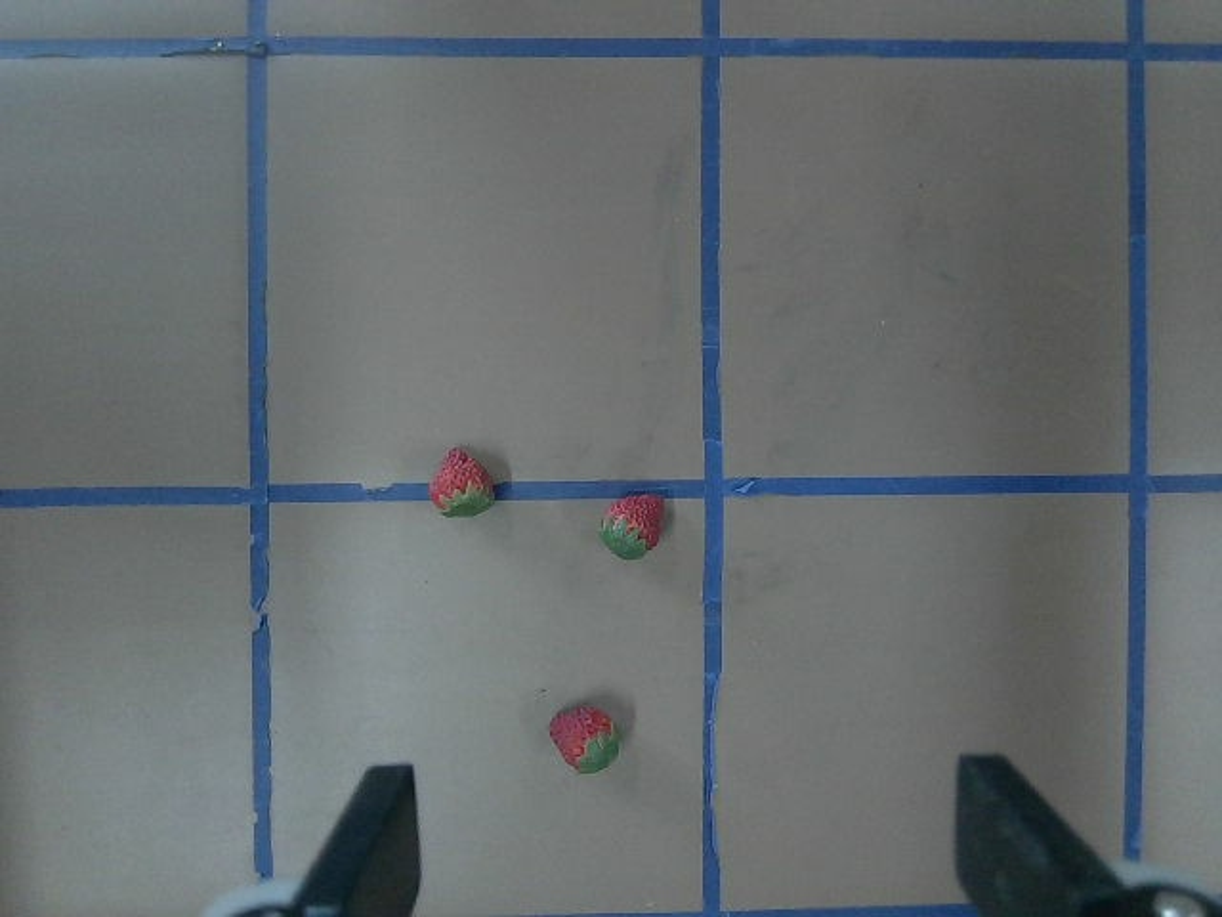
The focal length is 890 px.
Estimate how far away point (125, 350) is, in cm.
46.8
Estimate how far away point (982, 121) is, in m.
0.48
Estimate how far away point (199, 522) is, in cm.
47.2
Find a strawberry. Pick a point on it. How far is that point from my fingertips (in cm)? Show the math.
Where the fingertips would meet: pixel (681, 781), depth: about 16.0 cm
Strawberry: pixel (583, 734), depth: about 45.7 cm
Forward = object depth - fingertip depth = 45.7 - 16.0 = 29.7 cm
Right of the fingertips: about -2.8 cm
Down from the fingertips: about 8.3 cm
Straight-line distance = sqrt(forward^2 + right^2 + down^2) = sqrt(29.7^2 + (-2.8)^2 + 8.3^2) = 31.0 cm
